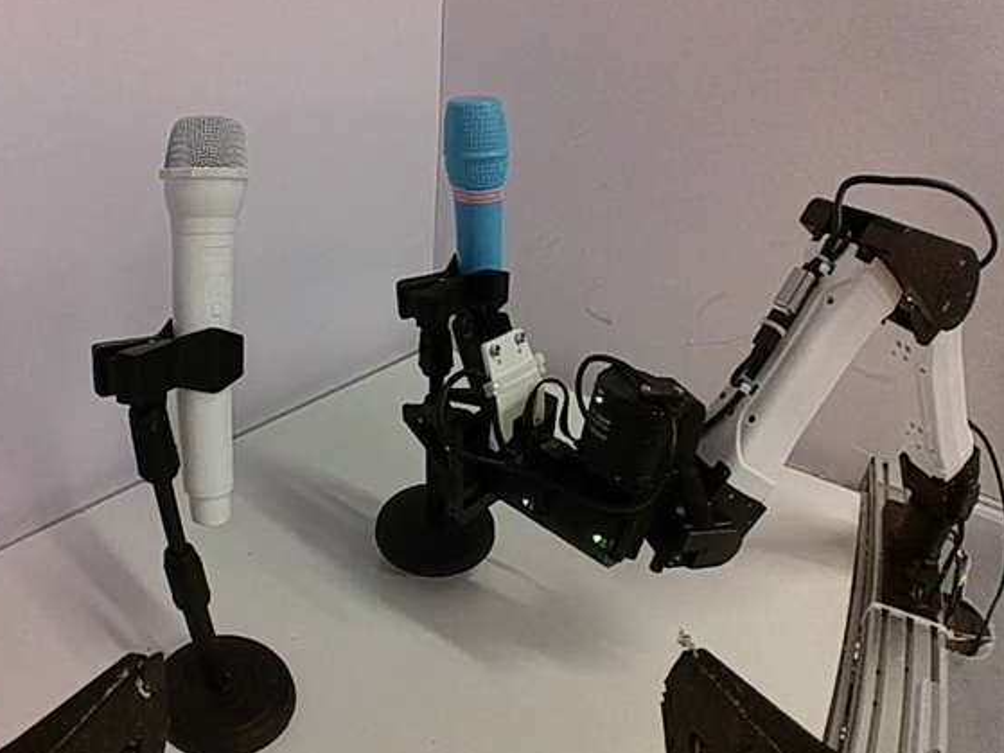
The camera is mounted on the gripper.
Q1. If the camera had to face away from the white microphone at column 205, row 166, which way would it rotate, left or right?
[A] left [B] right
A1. [B]

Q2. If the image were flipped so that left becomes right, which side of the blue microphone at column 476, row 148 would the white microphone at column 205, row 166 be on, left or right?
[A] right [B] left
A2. [A]

